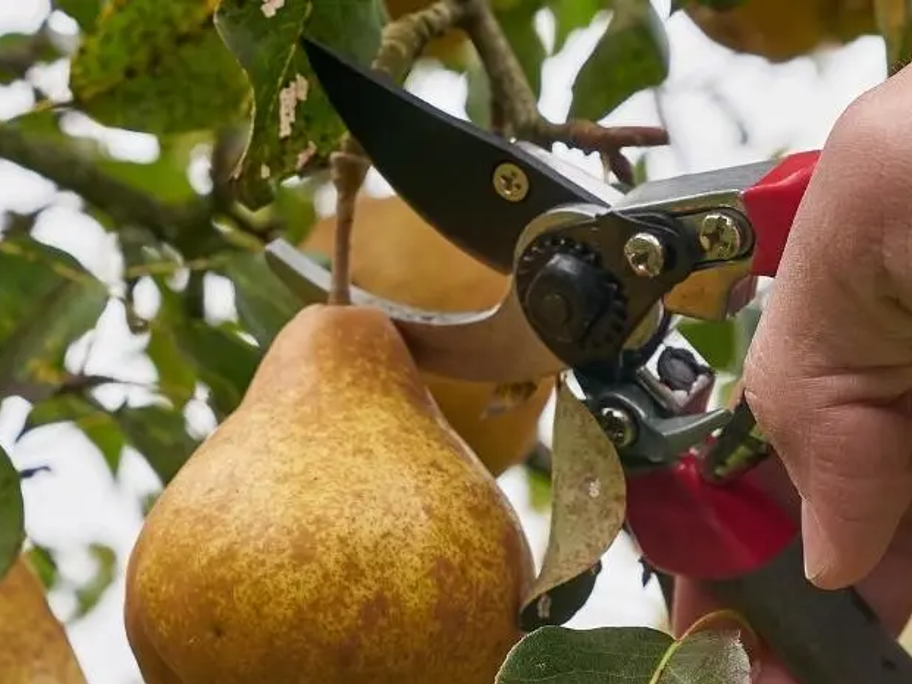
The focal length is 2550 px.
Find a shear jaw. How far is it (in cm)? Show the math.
Position in the image: (438, 332)
Edge pixels: (266, 262), (566, 370)
Size in the image = sqrt((566 - 266)**2 + (370 - 262)**2) = 319 px
Physical size ~ 6.6 cm
Depth = focal length * physical size / size in the image = 2550 * 6.6 / 319 = 52.8 cm
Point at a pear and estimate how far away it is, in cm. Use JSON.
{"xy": [329, 570], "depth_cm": 46.3}
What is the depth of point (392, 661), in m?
0.465
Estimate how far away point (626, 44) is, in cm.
61.5
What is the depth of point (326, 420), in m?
0.491
